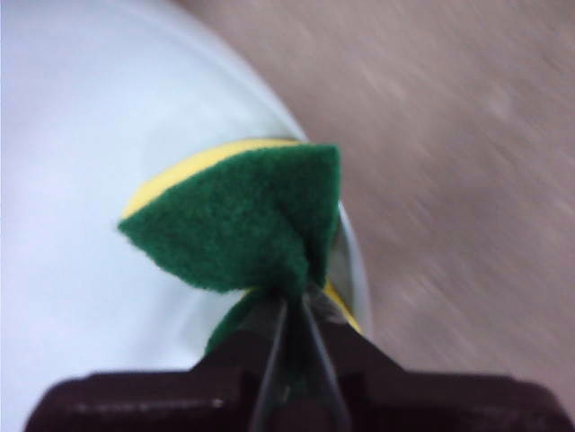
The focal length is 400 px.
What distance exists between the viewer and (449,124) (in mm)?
282

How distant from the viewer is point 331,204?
0.13 m

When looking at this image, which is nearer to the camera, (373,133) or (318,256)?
(318,256)

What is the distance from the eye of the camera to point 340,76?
279 mm

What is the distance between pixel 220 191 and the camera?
12.3cm

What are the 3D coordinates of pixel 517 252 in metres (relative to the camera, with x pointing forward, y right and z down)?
(0.270, 0.148, 0.025)

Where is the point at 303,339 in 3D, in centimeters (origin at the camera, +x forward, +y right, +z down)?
(10.7, 0.2, 3.3)

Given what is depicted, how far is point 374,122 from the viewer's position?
0.28 meters

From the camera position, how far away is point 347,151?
270 mm

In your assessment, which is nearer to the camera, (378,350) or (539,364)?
(378,350)

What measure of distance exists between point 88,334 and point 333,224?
0.572ft

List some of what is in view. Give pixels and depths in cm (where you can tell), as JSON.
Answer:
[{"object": "cloth", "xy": [238, 226], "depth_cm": 12.3}, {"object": "plate", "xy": [82, 162]}]

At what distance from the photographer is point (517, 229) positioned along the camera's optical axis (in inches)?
10.76

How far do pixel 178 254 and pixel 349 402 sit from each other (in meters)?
0.07

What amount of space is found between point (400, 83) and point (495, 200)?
0.10 metres

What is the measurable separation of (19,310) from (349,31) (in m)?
0.27

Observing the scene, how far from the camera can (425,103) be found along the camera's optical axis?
283 millimetres

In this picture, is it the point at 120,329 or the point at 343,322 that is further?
the point at 120,329
